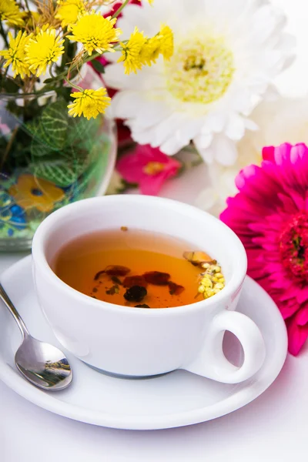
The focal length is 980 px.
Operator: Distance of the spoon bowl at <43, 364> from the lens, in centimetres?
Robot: Approximately 44.1cm.
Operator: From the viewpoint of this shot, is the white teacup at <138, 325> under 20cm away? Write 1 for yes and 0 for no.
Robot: 0
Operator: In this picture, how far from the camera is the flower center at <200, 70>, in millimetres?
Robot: Approximately 557mm.
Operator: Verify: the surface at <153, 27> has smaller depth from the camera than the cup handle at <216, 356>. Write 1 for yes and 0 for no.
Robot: 0
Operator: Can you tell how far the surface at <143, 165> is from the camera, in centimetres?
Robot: Approximately 61.0cm.
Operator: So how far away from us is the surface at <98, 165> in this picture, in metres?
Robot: Approximately 0.534m.
